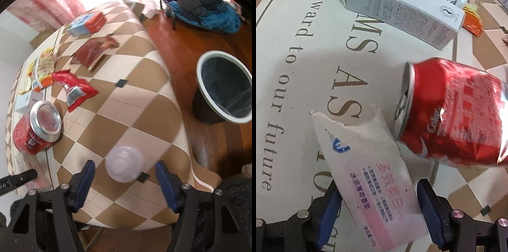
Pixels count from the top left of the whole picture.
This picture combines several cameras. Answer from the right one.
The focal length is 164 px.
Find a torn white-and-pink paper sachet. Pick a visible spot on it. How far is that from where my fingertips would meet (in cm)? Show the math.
Where the fingertips would meet: at (378, 182), depth ≈ 13.1 cm
Torn white-and-pink paper sachet: at (375, 185), depth ≈ 10.9 cm
Forward = object depth − fingertip depth = 10.9 − 13.1 = -2.2 cm
Right of the fingertips ≈ -0.2 cm
Down from the fingertips ≈ -0.3 cm
Distance = √(forward² + right² + down²) = √((-2.2)² + (-0.2)² + (-0.3)²) = 2.2 cm
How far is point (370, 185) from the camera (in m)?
0.109
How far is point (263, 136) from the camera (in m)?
0.132
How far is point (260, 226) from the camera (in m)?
0.061
